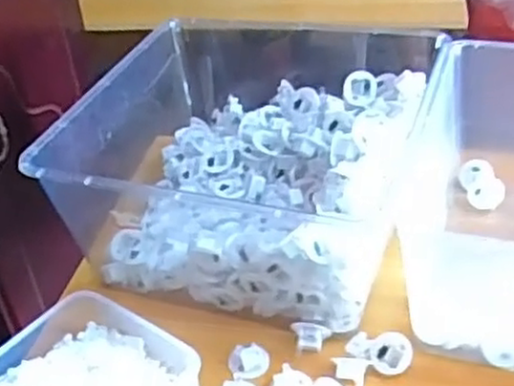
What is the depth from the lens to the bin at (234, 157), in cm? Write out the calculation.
Edges: (18, 166), (399, 166)
Actual size across the line of sight: about 35.4 cm
Apparent size = 399 - 18 = 381 px
Focal length: about 720 px
Depth = focal length * actual size / apparent size = 720 * 35.4 / 381 = 66.9 cm
